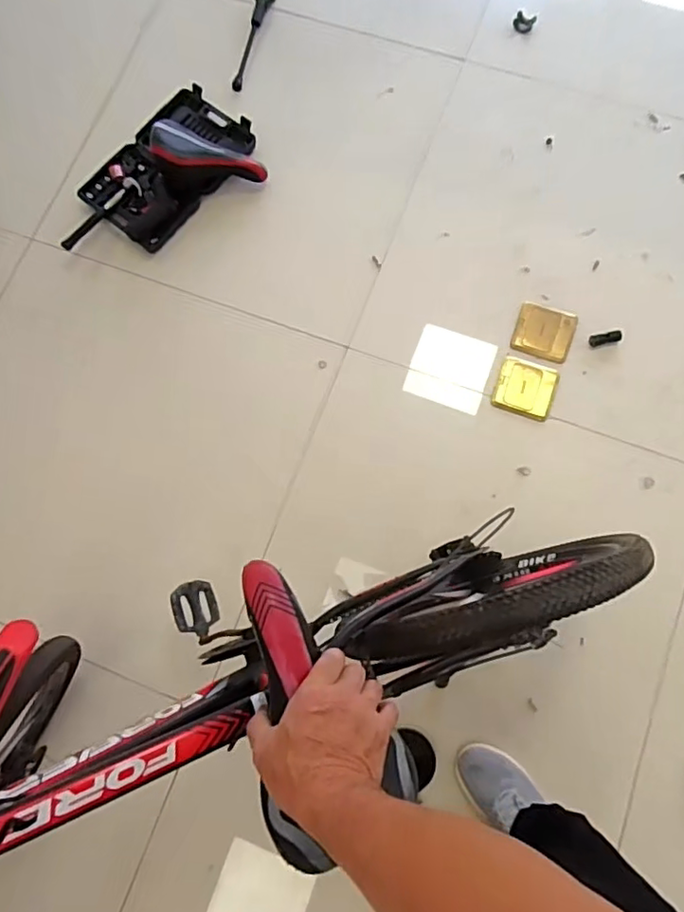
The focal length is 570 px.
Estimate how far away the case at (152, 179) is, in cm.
135.1
